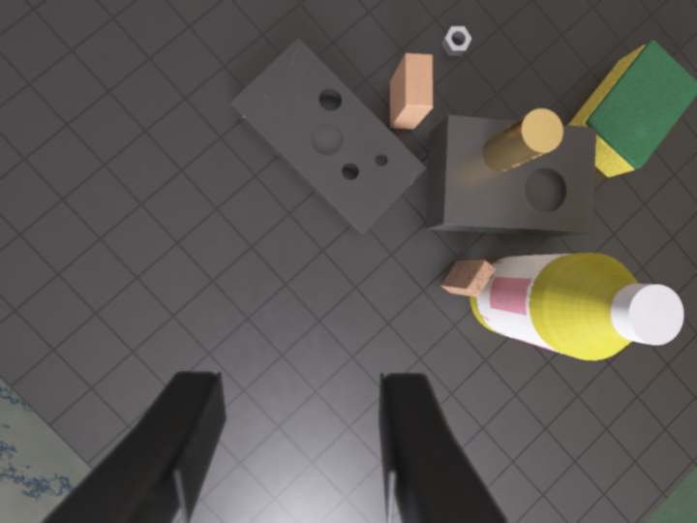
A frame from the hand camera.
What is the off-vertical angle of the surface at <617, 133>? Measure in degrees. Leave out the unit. 90
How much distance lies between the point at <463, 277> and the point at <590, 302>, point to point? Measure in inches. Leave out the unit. 4
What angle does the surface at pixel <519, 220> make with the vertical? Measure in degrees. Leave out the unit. 90
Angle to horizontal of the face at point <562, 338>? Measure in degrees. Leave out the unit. 59
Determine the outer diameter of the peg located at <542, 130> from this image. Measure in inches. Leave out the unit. 1
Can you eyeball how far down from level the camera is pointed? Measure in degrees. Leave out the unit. 83
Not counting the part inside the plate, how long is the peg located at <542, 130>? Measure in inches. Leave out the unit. 2
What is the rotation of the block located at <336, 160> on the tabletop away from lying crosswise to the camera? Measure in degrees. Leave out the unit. 44
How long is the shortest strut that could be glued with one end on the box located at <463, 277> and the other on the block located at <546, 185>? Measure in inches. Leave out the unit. 1
